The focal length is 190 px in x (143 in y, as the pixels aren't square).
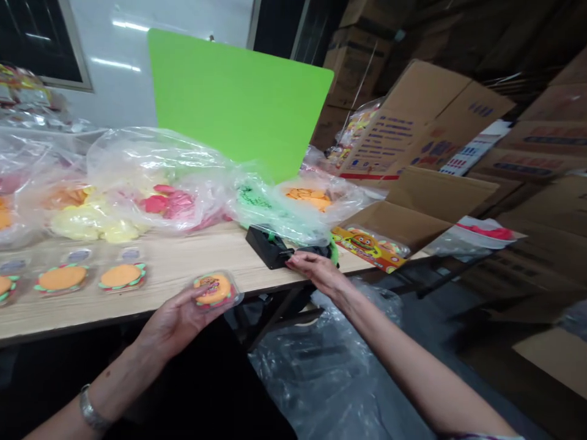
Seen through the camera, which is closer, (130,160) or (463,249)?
(130,160)

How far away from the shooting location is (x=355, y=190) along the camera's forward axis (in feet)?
2.530

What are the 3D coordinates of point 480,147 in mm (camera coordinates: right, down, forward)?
(1406, -754, 1885)

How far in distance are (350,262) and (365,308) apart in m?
0.225

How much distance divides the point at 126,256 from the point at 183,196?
278mm

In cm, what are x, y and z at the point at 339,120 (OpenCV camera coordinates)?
(46.6, -141.6, 221.2)

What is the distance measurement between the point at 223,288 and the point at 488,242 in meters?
1.038

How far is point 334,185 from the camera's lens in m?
0.849

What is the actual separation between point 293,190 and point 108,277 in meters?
0.743

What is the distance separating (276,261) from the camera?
442mm

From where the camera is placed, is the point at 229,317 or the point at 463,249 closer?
the point at 463,249

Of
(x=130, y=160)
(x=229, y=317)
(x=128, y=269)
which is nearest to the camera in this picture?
(x=128, y=269)

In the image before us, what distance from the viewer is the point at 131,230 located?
0.400 meters

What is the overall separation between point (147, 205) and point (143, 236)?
13.2 cm

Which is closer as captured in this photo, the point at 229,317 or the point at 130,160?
the point at 130,160

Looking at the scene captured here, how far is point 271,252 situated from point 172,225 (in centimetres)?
25.1

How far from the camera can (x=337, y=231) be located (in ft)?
2.044

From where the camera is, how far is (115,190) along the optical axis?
1.365 feet

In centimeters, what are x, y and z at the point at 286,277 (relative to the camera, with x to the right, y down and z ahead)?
(-1.8, 17.0, 43.8)

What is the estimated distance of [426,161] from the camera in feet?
3.931

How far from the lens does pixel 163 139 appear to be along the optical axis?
33.0 centimetres

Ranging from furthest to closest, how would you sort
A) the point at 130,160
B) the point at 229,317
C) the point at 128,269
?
1. the point at 229,317
2. the point at 130,160
3. the point at 128,269

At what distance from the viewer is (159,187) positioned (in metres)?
0.515
